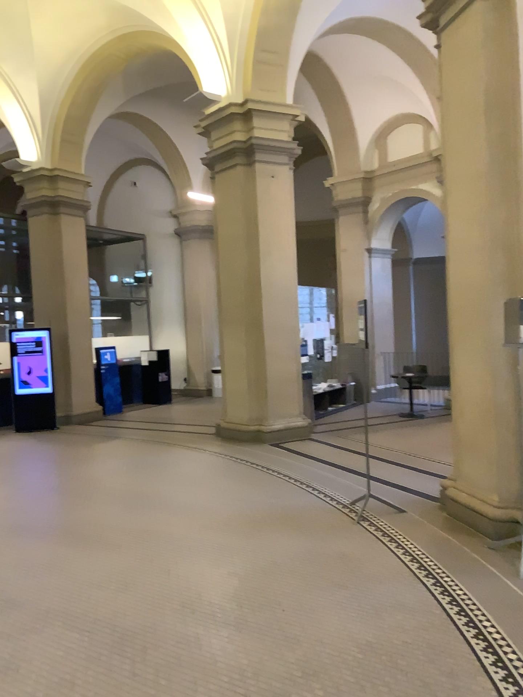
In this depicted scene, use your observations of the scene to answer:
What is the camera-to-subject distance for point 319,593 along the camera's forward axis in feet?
11.3

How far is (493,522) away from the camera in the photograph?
423 centimetres

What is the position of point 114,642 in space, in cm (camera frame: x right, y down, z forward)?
(-76, 157, 301)

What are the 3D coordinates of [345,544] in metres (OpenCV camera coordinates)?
(0.62, 1.47, 4.17)

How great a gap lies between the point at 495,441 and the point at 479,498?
49cm

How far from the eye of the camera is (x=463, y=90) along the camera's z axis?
4.42 m

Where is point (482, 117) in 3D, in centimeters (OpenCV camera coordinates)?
(162, -163, 422)

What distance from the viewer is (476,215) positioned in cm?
431

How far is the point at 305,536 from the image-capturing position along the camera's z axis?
4355 millimetres

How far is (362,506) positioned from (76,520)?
7.97 feet

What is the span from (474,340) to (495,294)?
397 millimetres

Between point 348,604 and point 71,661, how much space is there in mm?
1510

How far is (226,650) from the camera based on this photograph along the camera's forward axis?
290 cm

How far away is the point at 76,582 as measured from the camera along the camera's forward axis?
12.2 feet

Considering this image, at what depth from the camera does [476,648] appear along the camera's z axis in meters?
2.82

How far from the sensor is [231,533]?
4.47 meters
